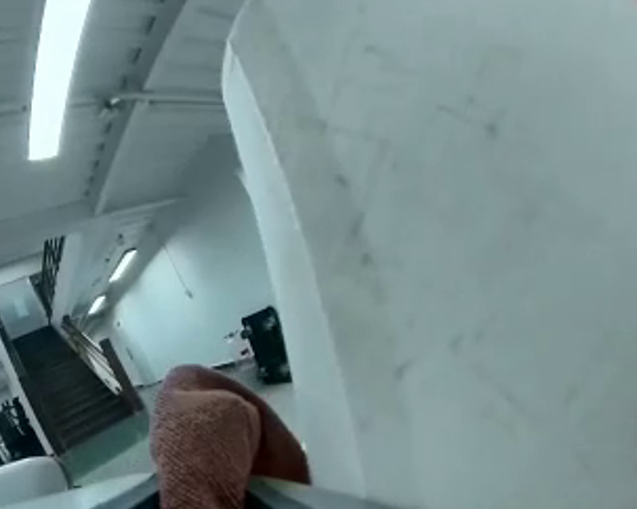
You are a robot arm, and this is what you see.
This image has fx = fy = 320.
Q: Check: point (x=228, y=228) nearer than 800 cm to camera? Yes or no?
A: Yes
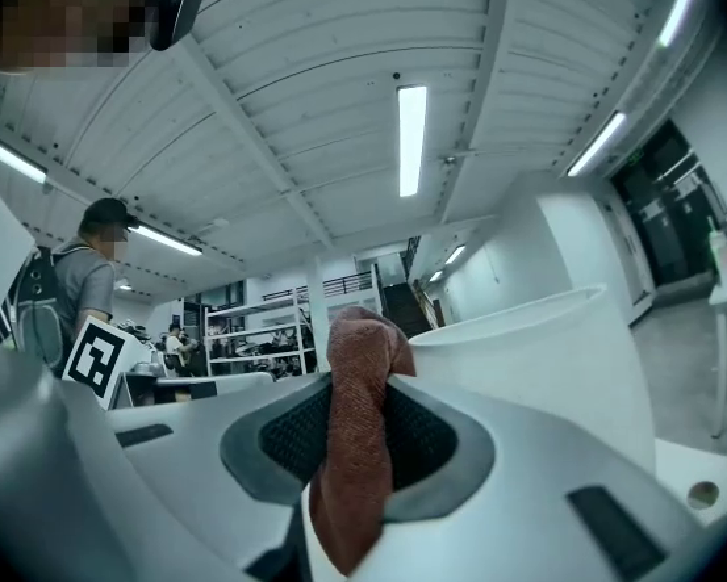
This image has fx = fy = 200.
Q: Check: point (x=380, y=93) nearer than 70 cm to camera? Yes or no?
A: No
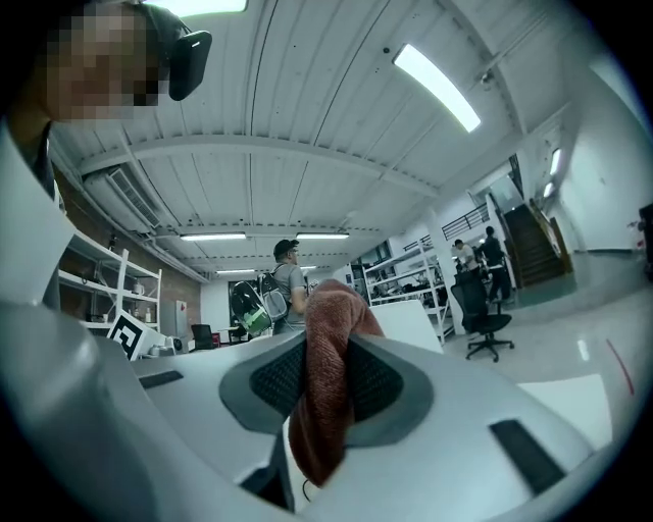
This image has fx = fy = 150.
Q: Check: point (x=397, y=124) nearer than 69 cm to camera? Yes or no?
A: No
